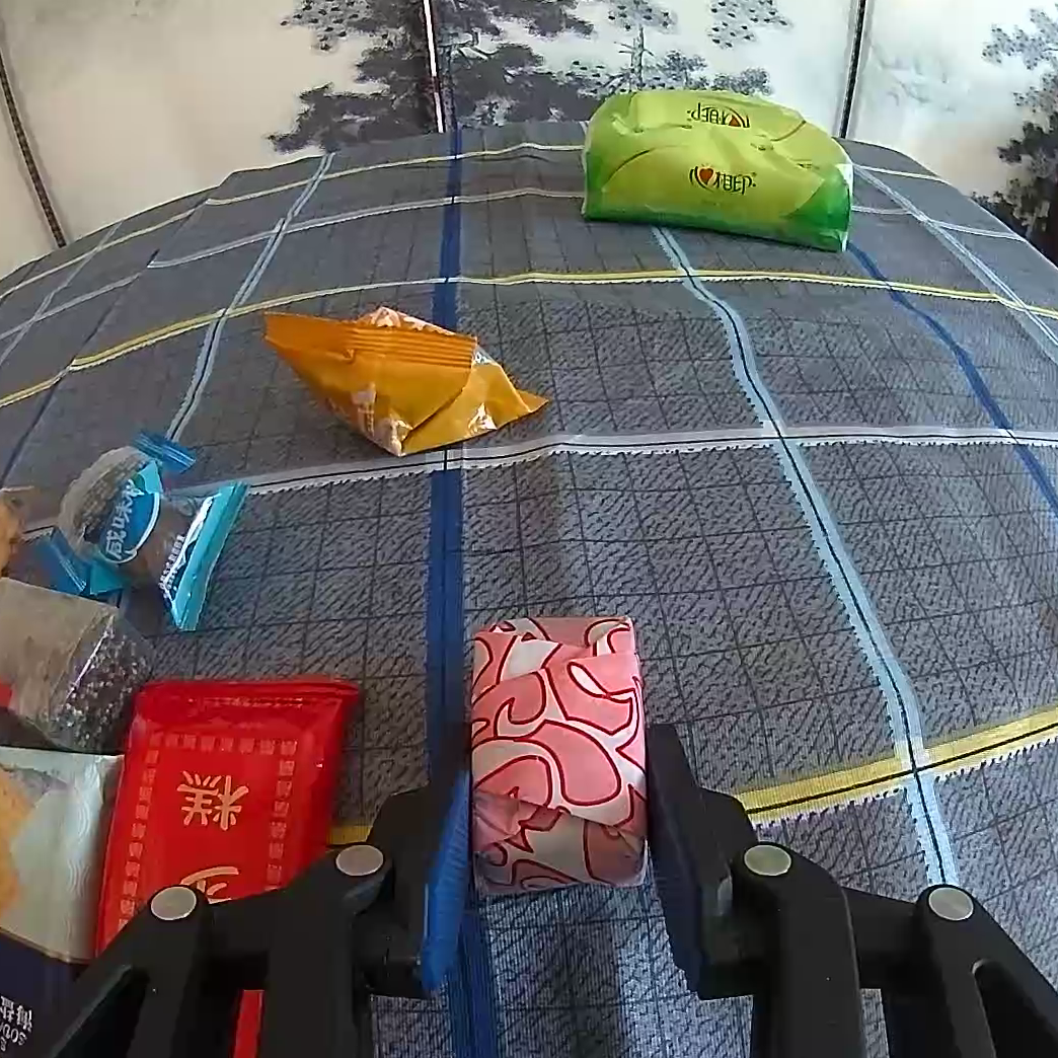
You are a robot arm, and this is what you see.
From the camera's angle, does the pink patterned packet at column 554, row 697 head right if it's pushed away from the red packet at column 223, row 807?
Yes

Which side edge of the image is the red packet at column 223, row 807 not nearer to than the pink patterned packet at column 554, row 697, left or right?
Right

